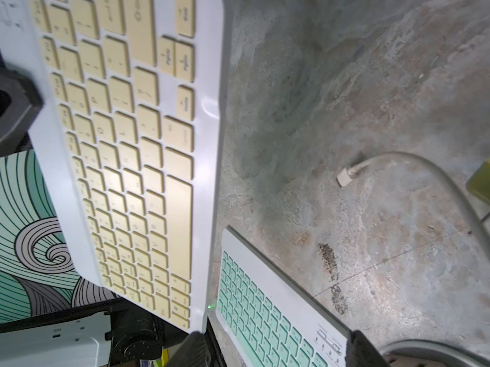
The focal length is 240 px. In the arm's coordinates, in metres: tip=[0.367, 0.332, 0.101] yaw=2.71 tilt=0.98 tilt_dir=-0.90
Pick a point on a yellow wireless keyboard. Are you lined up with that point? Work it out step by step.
Yellow wireless keyboard: pixel (126, 63)
Spot straight below the gripper: (397, 284)
Offset right in the picture ≈ -0.070 m
Offset up in the picture ≈ 0.115 m
Picture right, in the arm's axes = (cos(yaw), sin(yaw)) = (cos(2.71), sin(2.71)) = (-0.908, 0.418)
Picture up, in the arm's axes = (-sin(yaw), cos(yaw)) = (-0.418, -0.908)
Move = offset right · picture right + offset up · picture up = -0.070 · (-0.908, 0.418) + 0.115 · (-0.418, -0.908) = (0.015, -0.134) m
Goal = tip + move = (0.367, 0.332) + (0.015, -0.134) = (0.382, 0.198) m
Length of the move = √(0.015² + (-0.134)²) = 0.135 m
Lined up (within 0.02 m)? 0.135 ≥ 0.02, so no
